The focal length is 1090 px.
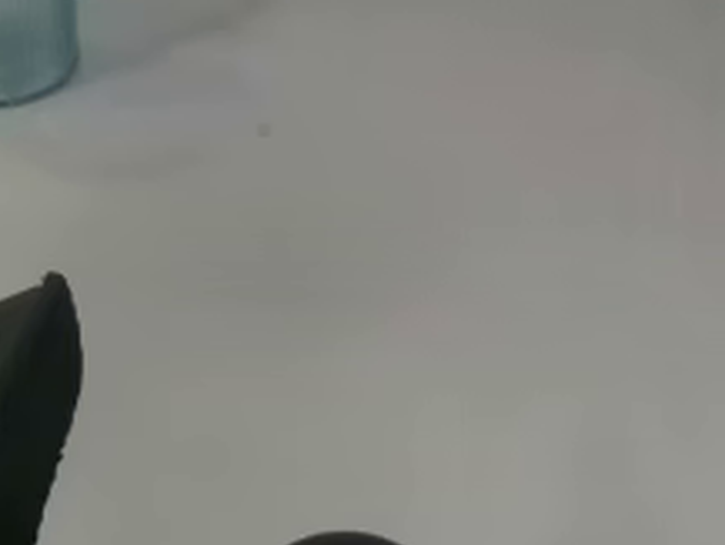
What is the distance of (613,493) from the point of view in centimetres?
32.9

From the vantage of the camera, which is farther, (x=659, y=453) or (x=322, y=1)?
(x=322, y=1)

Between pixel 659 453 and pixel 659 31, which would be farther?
pixel 659 31

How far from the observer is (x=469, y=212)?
0.428 metres

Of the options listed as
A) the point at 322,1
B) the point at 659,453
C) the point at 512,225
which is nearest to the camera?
the point at 659,453

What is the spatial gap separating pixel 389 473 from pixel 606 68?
0.267 meters

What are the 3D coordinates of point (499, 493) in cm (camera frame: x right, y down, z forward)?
(4.2, 6.8, 32.6)

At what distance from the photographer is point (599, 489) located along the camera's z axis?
33.0 centimetres

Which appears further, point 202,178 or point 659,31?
point 659,31

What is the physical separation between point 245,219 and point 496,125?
125mm

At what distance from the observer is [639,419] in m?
0.353

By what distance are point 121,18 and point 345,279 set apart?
0.204 meters

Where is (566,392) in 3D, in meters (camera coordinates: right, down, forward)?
(0.068, 0.041, 0.360)

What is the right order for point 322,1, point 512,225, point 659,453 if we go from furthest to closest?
point 322,1 > point 512,225 > point 659,453

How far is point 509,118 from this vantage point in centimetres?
48.1

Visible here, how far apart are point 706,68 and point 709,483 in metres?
0.255

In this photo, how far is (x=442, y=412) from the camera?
0.350 meters

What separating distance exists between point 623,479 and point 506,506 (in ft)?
0.131

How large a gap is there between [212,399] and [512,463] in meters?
0.098

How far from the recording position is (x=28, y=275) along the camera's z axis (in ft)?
1.261

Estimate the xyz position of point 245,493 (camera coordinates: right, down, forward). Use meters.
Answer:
(-0.035, 0.066, 0.320)

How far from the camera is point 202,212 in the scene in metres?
0.419

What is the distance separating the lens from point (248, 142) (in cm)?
45.5
